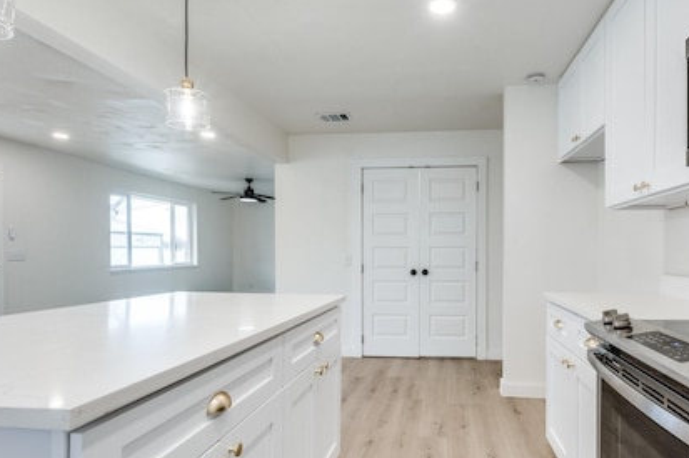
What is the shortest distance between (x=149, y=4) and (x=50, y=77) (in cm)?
132

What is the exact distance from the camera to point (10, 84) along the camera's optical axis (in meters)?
3.66

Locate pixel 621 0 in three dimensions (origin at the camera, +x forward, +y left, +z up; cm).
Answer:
(199, -136, 112)

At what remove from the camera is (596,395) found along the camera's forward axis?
4.65 ft

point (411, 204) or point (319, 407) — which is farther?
point (411, 204)

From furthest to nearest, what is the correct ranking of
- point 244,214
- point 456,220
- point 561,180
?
point 244,214, point 456,220, point 561,180

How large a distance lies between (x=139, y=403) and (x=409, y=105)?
3521 mm

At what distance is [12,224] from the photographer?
5.48m

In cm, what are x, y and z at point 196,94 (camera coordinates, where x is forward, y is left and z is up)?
(235, 70, 66)

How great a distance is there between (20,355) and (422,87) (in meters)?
3.10

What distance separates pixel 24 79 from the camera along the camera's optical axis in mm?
3532

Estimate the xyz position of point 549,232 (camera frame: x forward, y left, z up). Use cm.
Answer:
(319, -163, -3)

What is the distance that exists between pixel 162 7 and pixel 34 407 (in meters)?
2.41

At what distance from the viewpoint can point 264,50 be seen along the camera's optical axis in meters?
3.02

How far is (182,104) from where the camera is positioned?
233 centimetres

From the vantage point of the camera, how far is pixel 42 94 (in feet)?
12.5

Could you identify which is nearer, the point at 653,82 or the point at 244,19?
the point at 653,82

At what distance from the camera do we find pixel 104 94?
3673 mm

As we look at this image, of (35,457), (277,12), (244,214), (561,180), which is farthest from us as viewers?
(244,214)

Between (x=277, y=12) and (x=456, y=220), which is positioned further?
(x=456, y=220)

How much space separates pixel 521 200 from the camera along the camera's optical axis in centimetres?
326

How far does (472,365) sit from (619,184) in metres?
2.77

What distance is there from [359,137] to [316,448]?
3.68 metres
